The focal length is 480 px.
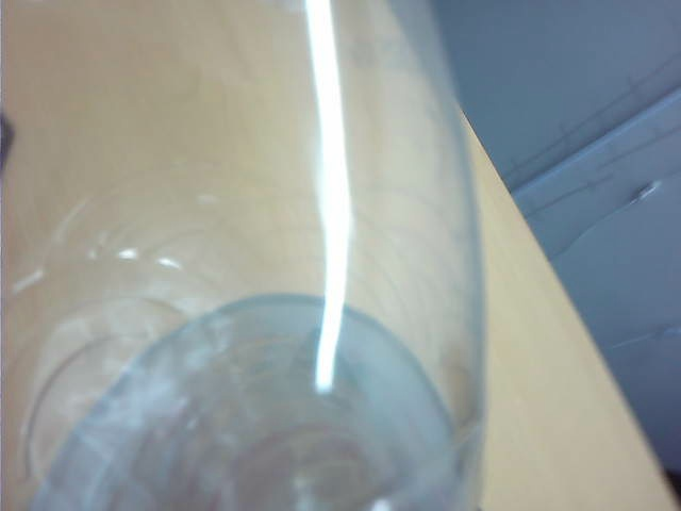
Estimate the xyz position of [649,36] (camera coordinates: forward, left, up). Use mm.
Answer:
(1406, -881, 631)

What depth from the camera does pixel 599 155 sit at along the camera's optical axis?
154.3 cm

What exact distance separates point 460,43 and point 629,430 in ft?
5.163

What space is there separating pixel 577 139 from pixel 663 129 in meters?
0.237

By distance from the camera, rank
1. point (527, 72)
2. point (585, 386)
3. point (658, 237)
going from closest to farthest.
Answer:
point (585, 386) → point (658, 237) → point (527, 72)

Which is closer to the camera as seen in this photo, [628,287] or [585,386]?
[585,386]

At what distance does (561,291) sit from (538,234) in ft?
4.100

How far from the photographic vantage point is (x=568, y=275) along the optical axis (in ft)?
5.417

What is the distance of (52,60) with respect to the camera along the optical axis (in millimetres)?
258

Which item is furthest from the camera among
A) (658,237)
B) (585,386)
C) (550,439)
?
(658,237)

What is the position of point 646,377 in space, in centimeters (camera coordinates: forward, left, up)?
(152.1, -93.8, -38.6)

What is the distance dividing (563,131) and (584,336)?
1.266 metres

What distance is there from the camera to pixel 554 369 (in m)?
0.452

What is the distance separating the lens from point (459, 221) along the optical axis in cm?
46.1

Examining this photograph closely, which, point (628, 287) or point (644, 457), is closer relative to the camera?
point (644, 457)

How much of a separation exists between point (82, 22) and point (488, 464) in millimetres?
381

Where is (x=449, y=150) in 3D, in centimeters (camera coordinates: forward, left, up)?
(51.8, -11.0, 11.1)

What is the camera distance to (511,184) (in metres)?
1.746

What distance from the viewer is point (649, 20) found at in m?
1.396

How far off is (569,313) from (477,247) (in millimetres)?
153

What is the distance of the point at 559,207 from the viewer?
1.647m

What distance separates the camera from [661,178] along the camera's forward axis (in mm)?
1445

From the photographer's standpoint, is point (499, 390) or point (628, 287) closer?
point (499, 390)
